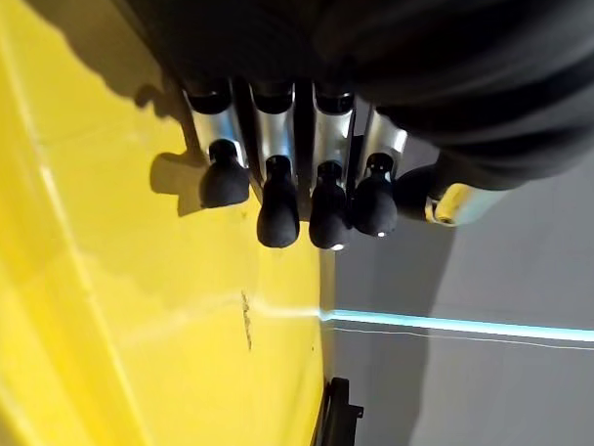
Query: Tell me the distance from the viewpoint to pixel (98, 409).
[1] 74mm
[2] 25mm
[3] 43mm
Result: 1
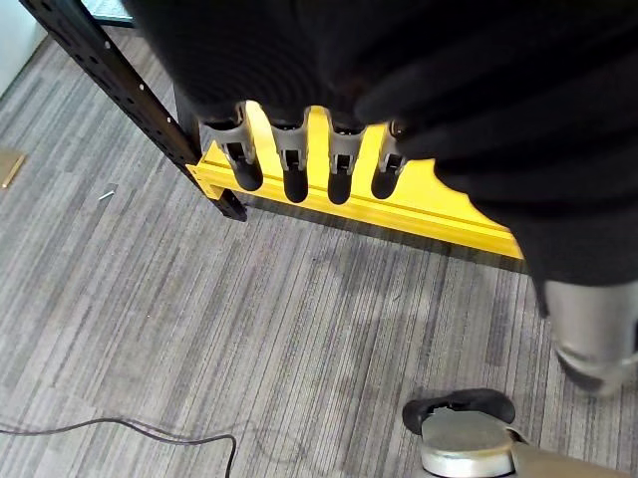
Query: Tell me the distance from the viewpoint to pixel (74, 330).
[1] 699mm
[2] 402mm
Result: 1
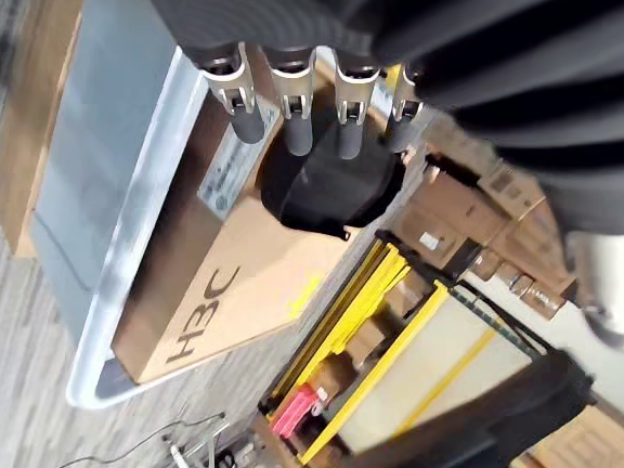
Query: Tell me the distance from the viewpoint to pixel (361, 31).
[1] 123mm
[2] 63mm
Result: 2
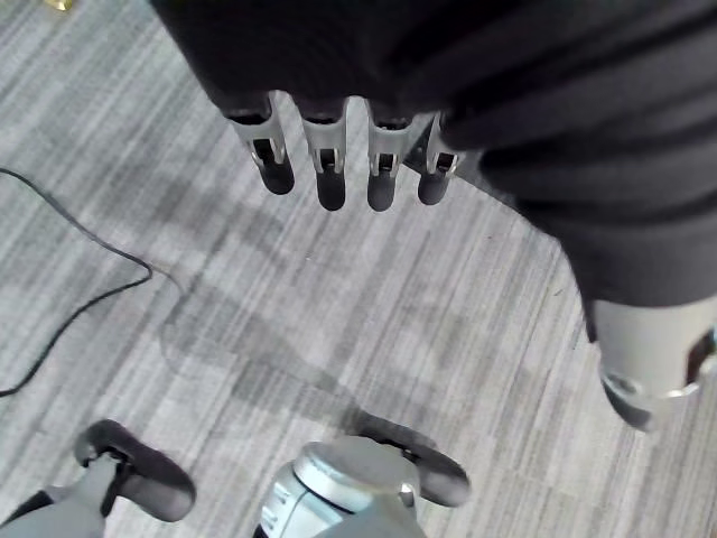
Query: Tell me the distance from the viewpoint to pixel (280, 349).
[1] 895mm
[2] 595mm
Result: 2
